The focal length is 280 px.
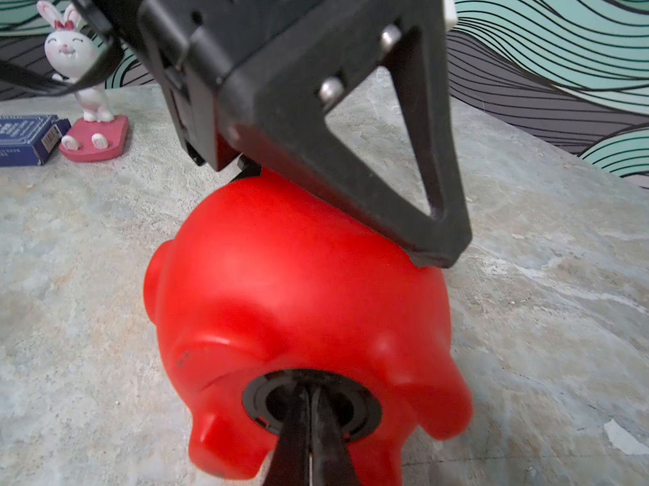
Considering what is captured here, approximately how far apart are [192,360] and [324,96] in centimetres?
7.2

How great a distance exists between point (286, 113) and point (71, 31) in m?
0.329

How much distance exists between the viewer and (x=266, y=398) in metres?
0.088

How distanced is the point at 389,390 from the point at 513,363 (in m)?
0.144

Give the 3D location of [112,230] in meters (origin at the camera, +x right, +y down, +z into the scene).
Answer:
(-0.162, -0.009, 0.204)

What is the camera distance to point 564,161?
0.377 m

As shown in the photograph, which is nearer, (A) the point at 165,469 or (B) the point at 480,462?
(A) the point at 165,469

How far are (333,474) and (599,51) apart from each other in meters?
0.528

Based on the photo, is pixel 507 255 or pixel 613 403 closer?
pixel 613 403

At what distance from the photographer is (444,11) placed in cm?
7.6

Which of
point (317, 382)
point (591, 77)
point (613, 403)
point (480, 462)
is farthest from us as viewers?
point (591, 77)

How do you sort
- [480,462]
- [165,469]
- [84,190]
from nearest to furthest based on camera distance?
[165,469]
[480,462]
[84,190]

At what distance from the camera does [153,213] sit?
0.725ft

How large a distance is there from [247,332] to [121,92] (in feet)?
1.441

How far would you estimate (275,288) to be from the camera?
76 mm

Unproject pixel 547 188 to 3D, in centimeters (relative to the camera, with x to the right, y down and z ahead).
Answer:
(24.5, -5.7, 32.9)

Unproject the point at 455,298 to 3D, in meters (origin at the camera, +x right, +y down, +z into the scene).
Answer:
(0.092, 0.036, 0.207)

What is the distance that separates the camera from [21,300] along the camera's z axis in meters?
0.159

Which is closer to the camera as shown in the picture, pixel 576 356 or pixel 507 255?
pixel 576 356

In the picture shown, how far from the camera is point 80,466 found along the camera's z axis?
4.56 inches

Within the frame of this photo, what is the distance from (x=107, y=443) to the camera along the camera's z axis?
122 millimetres

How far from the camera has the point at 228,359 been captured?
74 millimetres

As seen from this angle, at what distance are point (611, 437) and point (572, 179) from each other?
0.282 metres
